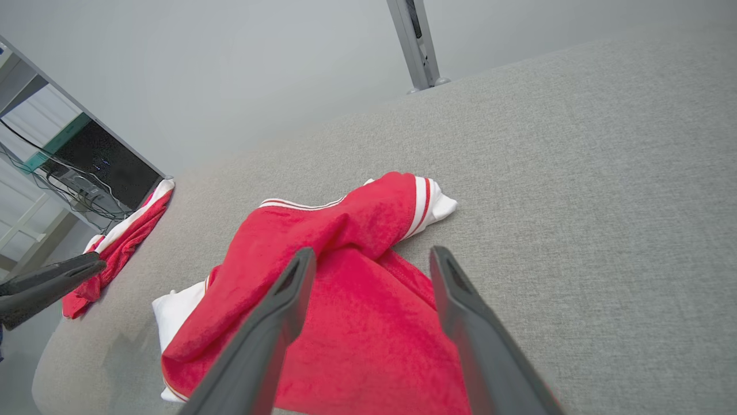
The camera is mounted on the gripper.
The photo places point (625, 394) at a depth of 14 cm.
The estimated depth of point (387, 393) from the camera is 17 cm.
Between point (82, 166) and point (151, 384), the lens is nearest to point (151, 384).
